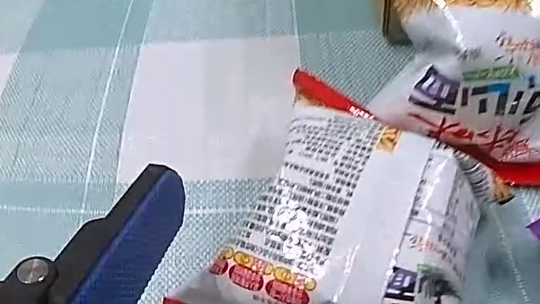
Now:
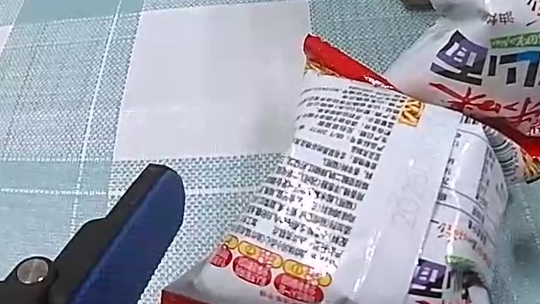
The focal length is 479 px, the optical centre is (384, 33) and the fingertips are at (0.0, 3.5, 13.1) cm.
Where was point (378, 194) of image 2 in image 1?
[358, 210]
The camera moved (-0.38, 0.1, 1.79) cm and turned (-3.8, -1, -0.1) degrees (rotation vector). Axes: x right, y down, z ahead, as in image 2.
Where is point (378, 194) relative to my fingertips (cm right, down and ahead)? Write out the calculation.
Match in image 1: (358, 210)
Lens distortion: too large to triangulate
Depth ≈ 13.3 cm
Right of the camera = (x - centre x) * depth / focal length = (378 - 384) * 13.3 / 479 = -0.2 cm
Down from the camera = (y - centre y) * depth / focal length = (194 - 33) * 13.3 / 479 = 4.5 cm
From the fingertips = (right, down, depth) - fingertips = (-0.2, 4.5, 13.3) - (0.0, 3.5, 13.1) = (-0.2, 1.0, 0.2) cm
Between the fingers? maybe
